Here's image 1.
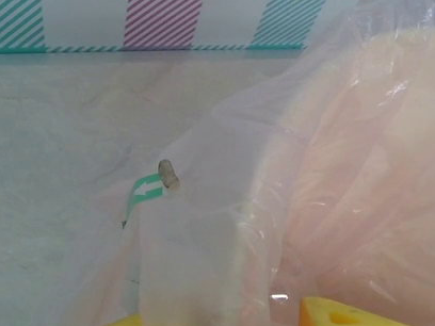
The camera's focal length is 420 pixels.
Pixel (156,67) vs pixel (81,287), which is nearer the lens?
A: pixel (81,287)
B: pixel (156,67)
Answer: A: pixel (81,287)
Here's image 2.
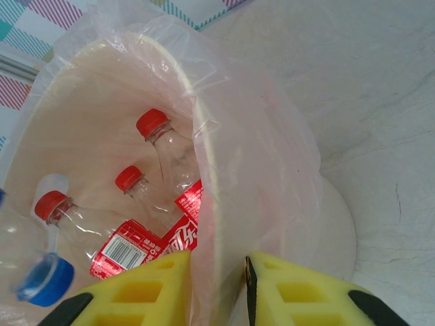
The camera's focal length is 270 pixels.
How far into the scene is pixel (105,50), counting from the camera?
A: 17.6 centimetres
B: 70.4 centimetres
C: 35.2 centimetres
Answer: A: 17.6 centimetres
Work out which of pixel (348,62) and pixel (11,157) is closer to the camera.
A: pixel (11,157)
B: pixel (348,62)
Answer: A: pixel (11,157)
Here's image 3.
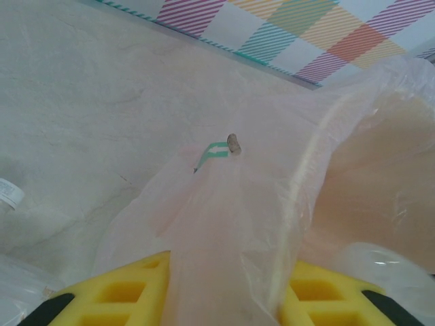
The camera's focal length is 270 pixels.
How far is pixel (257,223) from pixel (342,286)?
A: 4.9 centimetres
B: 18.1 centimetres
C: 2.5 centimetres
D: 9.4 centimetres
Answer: C: 2.5 centimetres
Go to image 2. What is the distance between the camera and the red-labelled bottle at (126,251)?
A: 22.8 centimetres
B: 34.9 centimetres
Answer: A: 22.8 centimetres
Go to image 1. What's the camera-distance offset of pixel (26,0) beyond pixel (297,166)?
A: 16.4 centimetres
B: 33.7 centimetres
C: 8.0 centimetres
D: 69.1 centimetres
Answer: B: 33.7 centimetres
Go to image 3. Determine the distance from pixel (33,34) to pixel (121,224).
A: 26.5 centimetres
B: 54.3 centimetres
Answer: A: 26.5 centimetres
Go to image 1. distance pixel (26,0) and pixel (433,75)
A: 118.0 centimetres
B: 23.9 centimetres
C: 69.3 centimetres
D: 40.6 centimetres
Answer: D: 40.6 centimetres
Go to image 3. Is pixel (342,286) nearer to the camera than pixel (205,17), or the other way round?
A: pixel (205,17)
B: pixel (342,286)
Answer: B: pixel (342,286)
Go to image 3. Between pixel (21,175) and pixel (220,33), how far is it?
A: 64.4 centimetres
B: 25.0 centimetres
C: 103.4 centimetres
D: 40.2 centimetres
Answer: D: 40.2 centimetres
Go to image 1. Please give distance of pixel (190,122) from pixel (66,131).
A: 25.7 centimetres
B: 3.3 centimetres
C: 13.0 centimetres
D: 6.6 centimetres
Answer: C: 13.0 centimetres
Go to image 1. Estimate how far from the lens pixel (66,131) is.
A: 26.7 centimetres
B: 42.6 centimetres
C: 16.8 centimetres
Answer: B: 42.6 centimetres
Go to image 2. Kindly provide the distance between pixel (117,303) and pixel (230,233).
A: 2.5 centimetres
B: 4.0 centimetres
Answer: B: 4.0 centimetres
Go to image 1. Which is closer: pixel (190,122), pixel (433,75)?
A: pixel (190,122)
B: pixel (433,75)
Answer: B: pixel (433,75)
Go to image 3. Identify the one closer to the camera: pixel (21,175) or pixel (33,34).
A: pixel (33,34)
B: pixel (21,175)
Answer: B: pixel (21,175)
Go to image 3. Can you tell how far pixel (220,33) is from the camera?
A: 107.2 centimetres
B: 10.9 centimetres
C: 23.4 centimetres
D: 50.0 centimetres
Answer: D: 50.0 centimetres
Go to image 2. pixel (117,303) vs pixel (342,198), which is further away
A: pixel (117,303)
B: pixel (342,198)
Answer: B: pixel (342,198)
